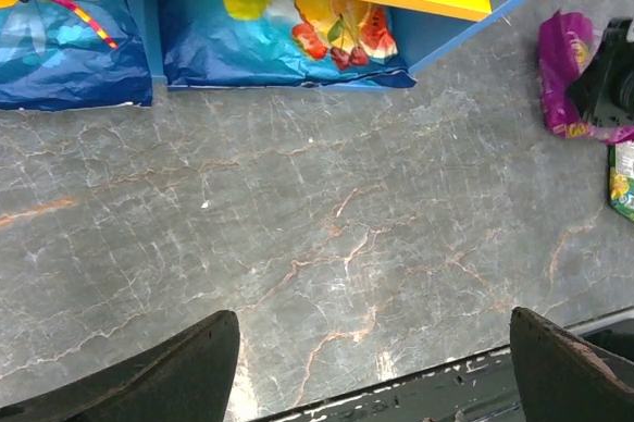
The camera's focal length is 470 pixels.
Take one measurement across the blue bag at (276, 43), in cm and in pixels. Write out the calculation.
Actual size ≈ 18.2 cm
Endpoints: (162, 44), (396, 42)
Apparent size = √((396 − 162)² + (44 − 42)²) = 234 px
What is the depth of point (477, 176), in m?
0.50
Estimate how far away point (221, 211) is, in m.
0.34
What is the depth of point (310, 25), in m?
0.35
